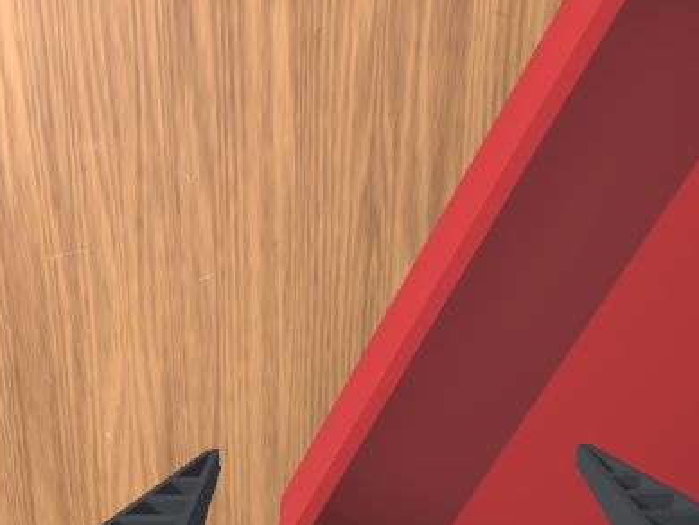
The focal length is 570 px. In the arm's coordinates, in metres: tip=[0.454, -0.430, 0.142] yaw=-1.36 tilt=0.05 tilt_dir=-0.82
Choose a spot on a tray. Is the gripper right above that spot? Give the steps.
Tray: pixel (584, 308)
Going straight down, the gripper lands at: (378, 384)
Offset right in the image: about 0.094 m
Offset up in the image: about 0.014 m
Image right, in the arm's axes = (cos(yaw), sin(yaw)) = (cos(-1.36), sin(-1.36)) = (0.209, -0.978)
Image up, in the arm's axes = (-sin(yaw), cos(yaw)) = (0.978, 0.209)
Move = offset right * image right + offset up * image up = 0.094 * (0.209, -0.978) + 0.014 * (0.978, 0.209) = (0.033, -0.089) m
New position = tip + move = (0.454, -0.430) + (0.033, -0.089) = (0.487, -0.519) m
Distance to move = sqrt(0.033^2 + (-0.089)^2) = 0.095 m
Lined up (within 0.02 m)? 0.095 >= 0.02, so no
